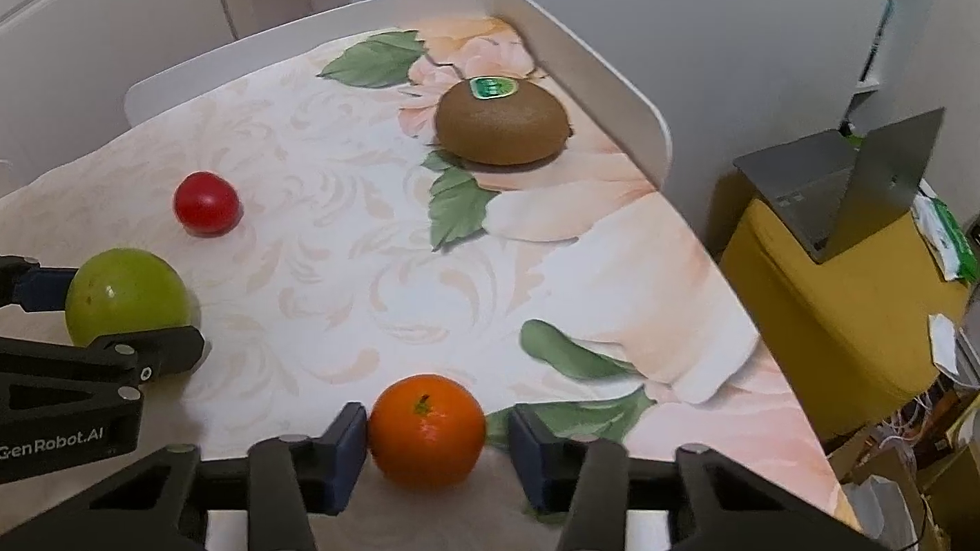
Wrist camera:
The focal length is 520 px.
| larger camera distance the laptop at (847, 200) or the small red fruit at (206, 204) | laptop |
